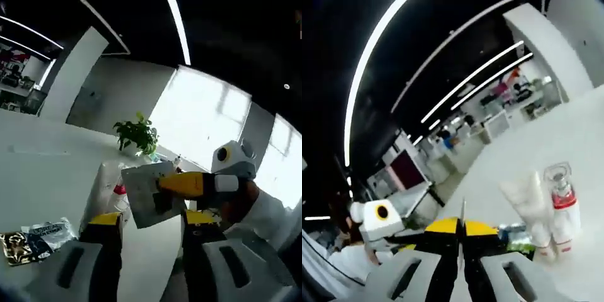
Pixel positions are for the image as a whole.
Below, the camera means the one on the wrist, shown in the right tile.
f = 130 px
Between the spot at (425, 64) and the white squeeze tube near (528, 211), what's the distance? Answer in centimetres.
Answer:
338.0cm
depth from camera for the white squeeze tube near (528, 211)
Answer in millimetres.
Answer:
154mm
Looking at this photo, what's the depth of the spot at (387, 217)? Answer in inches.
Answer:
7.2in
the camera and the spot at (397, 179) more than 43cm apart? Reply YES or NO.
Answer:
YES
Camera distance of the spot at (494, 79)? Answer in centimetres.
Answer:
383.5cm
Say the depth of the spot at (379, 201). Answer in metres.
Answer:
0.191m
